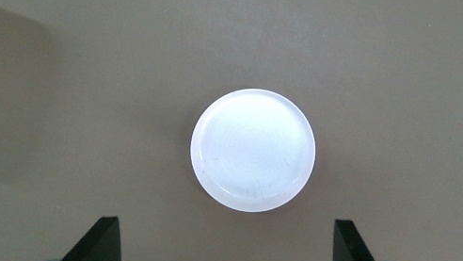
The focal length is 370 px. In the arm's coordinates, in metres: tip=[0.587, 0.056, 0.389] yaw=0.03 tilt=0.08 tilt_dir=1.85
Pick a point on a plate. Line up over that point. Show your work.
Plate: pixel (253, 140)
Where the gripper would land: (250, 126)
Error right in the image ≈ 0.004 m
Error up in the image ≈ -0.023 m
Image right, in the arm's axes = (cos(yaw), sin(yaw)) = (cos(0.03), sin(0.03)) = (1.000, 0.030)
Image up, in the arm's axes = (-sin(yaw), cos(yaw)) = (-0.030, 1.000)
Move = error right × image right + error up × image up = 0.004 × (1.000, 0.030) + (-0.023) × (-0.030, 1.000) = (0.005, -0.023) m
New position = tip + move = (0.587, 0.056) + (0.005, -0.023) = (0.592, 0.033) m
Distance to move = √(0.005² + (-0.023)²) = 0.024 m
Lined up before moving (within 0.02 m)? 0.024 ≥ 0.02, so no
